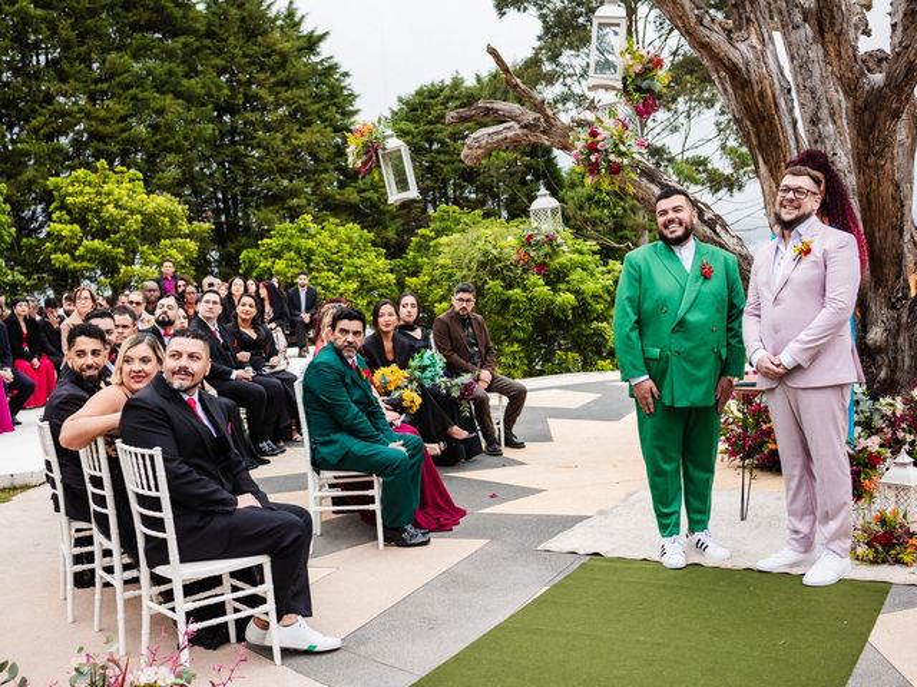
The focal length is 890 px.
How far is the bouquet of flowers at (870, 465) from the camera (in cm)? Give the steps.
Opposite edges: (862, 437), (868, 502)
True size ≈ 35.6 cm
Apparent size = √((868 − 862)² + (502 − 437)²) = 65 px
Depth = focal length × true size / apparent size = 890 × 35.6 / 65 = 487.4 cm
